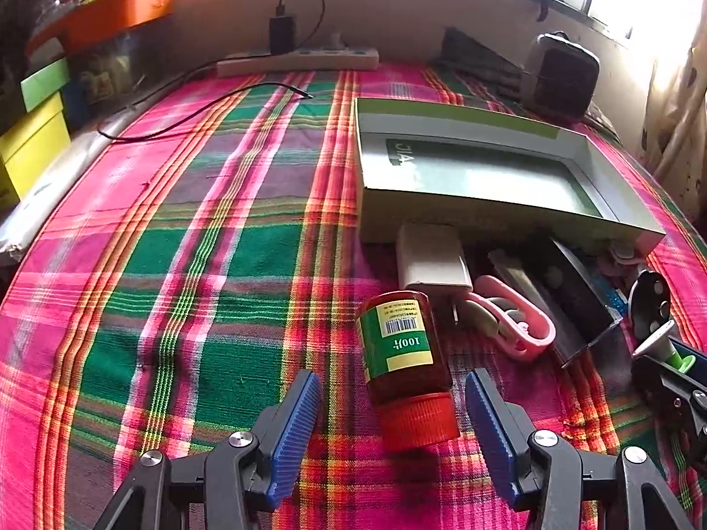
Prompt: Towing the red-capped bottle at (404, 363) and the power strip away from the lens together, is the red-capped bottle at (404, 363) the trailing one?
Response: yes

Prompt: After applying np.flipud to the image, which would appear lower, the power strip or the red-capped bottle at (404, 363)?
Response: the power strip

